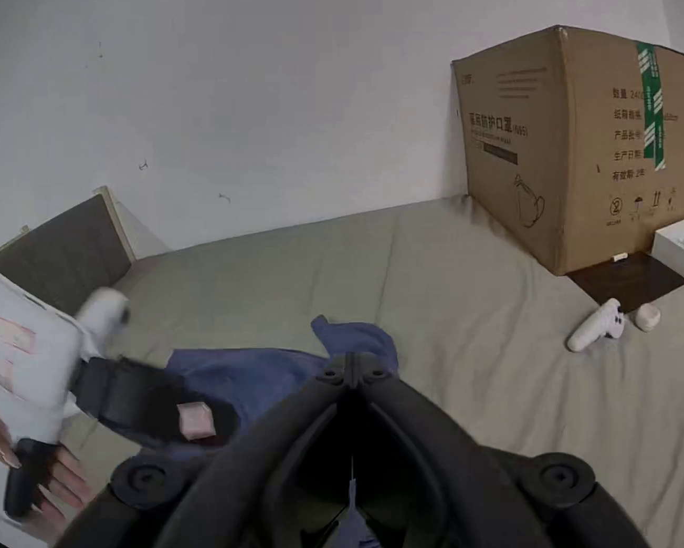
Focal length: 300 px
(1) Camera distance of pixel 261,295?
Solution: 721 millimetres
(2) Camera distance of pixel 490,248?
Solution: 676 millimetres
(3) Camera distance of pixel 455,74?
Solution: 817 millimetres
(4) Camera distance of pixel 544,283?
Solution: 518 millimetres
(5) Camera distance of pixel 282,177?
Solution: 1029 millimetres
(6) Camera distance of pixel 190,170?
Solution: 1016 millimetres
